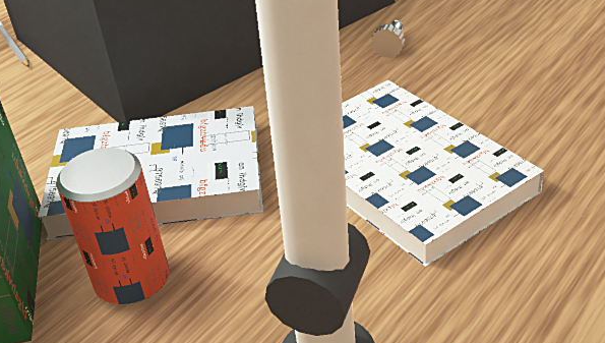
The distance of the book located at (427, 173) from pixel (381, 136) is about 7.2 centimeters.
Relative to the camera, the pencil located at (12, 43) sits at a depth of 105.3 centimeters.
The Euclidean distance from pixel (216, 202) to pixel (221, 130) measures 9.9 centimeters.
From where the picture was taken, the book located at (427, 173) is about 74.5 centimeters away.
